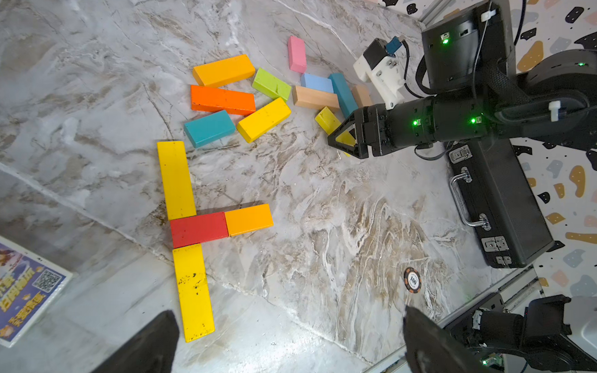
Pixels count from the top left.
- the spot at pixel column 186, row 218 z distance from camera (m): 0.256
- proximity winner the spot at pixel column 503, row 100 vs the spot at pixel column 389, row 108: spot at pixel column 503, row 100
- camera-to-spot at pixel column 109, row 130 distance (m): 0.258
